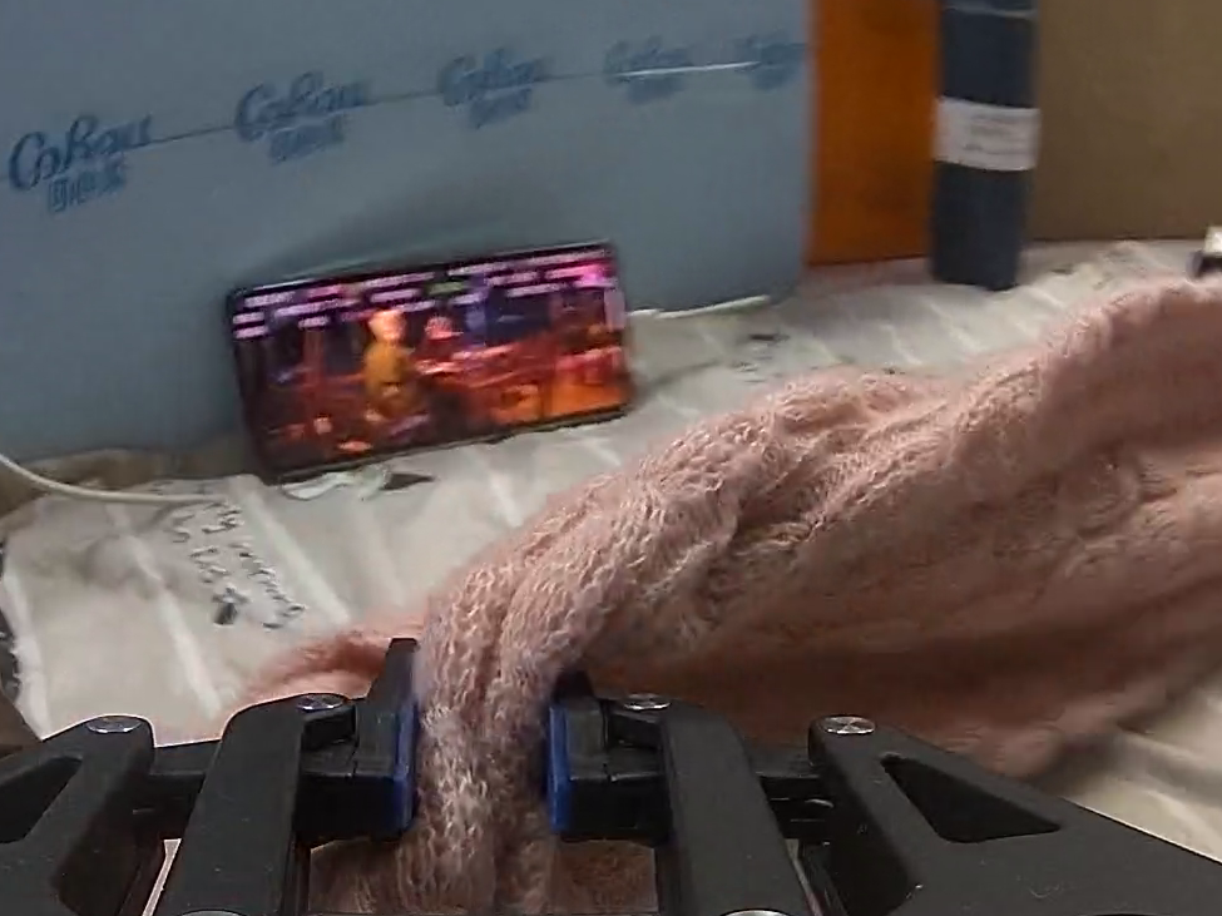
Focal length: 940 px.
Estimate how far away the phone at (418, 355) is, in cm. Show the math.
Real size ≈ 16.1 cm
Opposite edges: (240, 390), (626, 316)
Size in pixels = √((626 - 240)² + (390 - 316)²) = 393 px
Depth = focal length · real size / size in pixels = 940 · 16.1 / 393 = 38.5 cm
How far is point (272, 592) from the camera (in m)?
0.272
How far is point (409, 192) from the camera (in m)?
0.373
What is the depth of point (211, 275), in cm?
34.2
